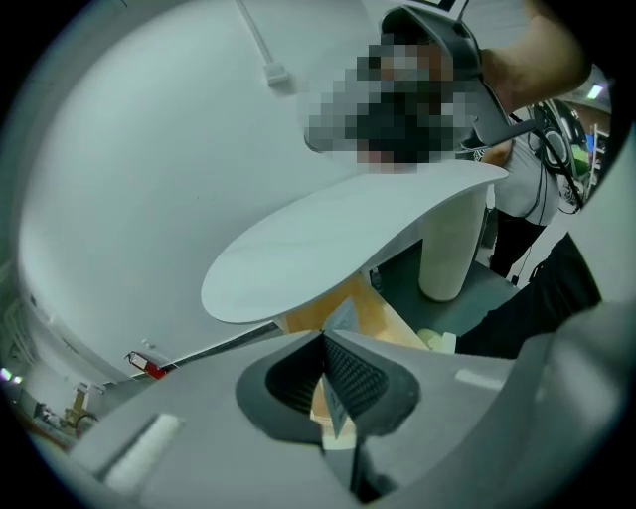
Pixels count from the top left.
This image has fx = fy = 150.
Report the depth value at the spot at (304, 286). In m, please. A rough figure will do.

0.21 m.

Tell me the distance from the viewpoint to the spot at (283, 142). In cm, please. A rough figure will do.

54 cm.

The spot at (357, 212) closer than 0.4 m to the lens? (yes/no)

Yes.

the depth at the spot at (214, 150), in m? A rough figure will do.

0.46 m.

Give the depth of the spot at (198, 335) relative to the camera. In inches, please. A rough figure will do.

32 in.

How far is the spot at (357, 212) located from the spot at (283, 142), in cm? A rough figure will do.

49 cm.

